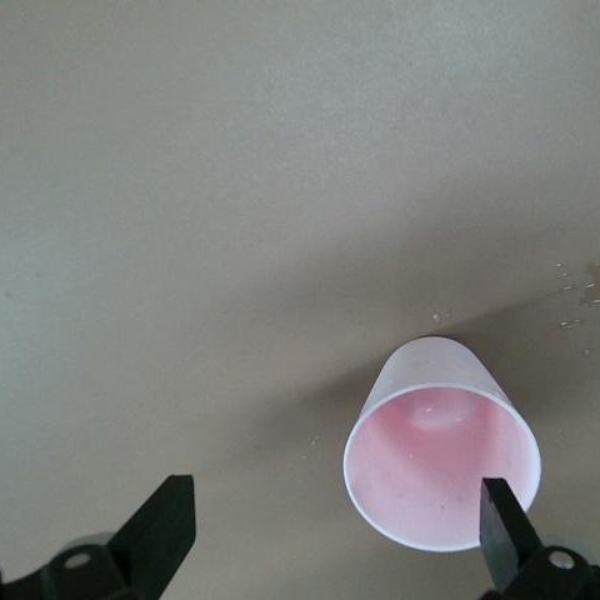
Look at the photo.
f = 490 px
**Is the pink cup at (436, 430) less than 8cm from the gripper's fingertips? (Y/N)**
N

